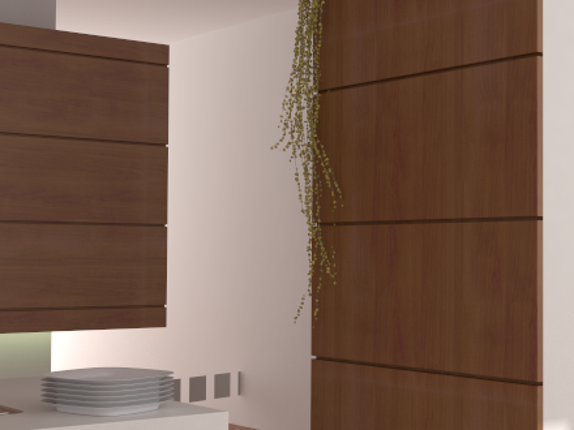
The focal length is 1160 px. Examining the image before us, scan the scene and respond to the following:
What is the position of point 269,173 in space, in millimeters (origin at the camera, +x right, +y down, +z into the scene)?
(-100, -237, 6671)

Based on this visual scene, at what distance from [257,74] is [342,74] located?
3.44 metres

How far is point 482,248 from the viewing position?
292 centimetres

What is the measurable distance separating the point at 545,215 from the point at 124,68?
8.15ft

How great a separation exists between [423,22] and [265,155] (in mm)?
3624

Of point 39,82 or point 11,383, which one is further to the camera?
point 39,82

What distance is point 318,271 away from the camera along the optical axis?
3467 millimetres

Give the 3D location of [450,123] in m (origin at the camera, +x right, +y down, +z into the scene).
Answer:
(0.43, -0.24, 3.03)

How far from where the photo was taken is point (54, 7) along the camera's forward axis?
5.04 meters

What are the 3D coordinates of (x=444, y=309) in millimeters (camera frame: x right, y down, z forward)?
(414, 248, 3028)

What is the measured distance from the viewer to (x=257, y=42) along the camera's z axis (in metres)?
6.81

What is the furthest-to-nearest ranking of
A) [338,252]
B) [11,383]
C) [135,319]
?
[135,319], [338,252], [11,383]

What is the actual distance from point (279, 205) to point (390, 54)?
134 inches

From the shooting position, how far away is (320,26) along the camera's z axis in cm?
342

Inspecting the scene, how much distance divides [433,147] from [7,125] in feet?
6.77

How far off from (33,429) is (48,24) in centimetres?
327

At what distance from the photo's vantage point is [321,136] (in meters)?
3.47

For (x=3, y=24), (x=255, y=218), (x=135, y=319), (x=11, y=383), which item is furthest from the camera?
(x=255, y=218)

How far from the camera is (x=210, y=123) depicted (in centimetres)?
720

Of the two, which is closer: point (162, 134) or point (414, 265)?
point (414, 265)

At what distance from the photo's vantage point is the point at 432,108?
3.09m

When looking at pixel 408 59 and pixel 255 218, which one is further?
pixel 255 218

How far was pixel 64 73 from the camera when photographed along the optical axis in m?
4.66
